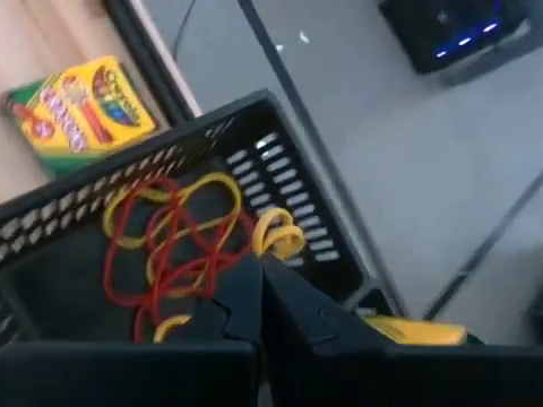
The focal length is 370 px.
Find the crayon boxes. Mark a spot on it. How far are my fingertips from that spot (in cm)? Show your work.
Where the fingertips would meet: at (264, 268), depth ≈ 10.9 cm
Crayon boxes: at (77, 110), depth ≈ 28.7 cm
Ahead = object depth − fingertip depth = 28.7 − 10.9 = 17.8 cm
Right of the fingertips ≈ -13.0 cm
Down from the fingertips ≈ -9.4 cm
Straight-line distance = √(ahead² + right² + down²) = √(17.8² + (-13.0)² + (-9.4)²) = 24.0 cm
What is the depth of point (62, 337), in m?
0.162
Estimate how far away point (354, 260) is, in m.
0.184
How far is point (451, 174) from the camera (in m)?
2.024
